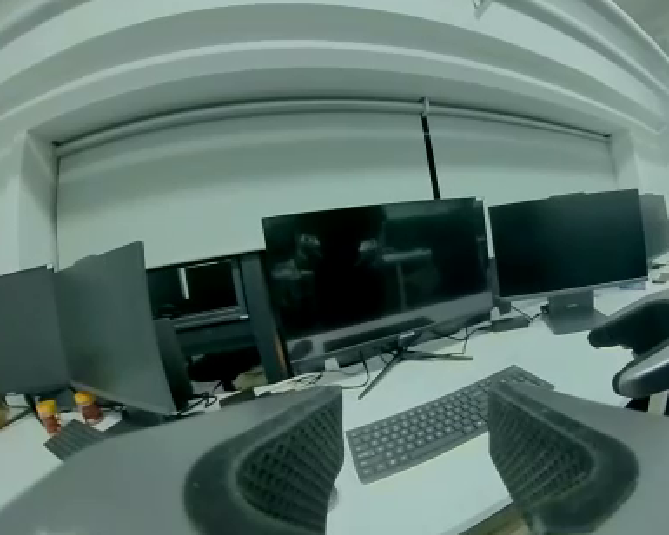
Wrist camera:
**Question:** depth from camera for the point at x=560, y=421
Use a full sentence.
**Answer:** In camera coordinates, the point at x=560, y=421 has a depth of 5.4 centimeters.

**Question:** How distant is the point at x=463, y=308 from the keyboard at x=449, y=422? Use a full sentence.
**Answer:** The distance of the keyboard at x=449, y=422 from the point at x=463, y=308 is about 38.0 centimeters.

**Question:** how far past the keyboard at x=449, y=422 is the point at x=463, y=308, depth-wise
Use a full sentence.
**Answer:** The range offset of the point at x=463, y=308 beyond the keyboard at x=449, y=422 is 28.9 centimeters.

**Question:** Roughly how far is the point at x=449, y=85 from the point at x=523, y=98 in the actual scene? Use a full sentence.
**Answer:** The distance of the point at x=449, y=85 from the point at x=523, y=98 is about 45.9 centimeters.

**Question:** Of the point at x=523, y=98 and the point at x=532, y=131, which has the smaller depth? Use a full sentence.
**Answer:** For the point at x=523, y=98 versus the point at x=532, y=131, closer to the camera is the point at x=523, y=98.

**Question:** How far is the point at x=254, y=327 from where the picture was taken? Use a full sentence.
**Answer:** The point at x=254, y=327 sits 110.2 centimeters from the camera.

